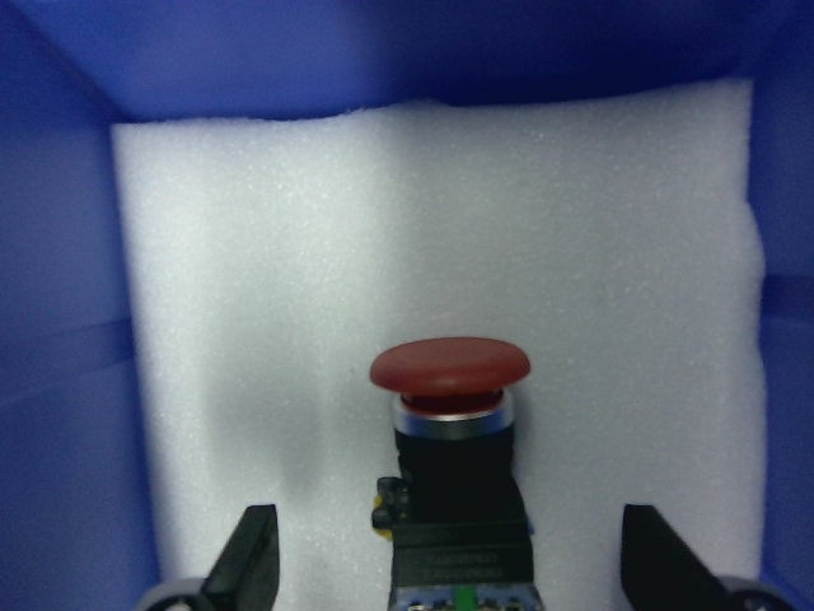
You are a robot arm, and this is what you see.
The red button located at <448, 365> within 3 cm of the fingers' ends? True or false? False.
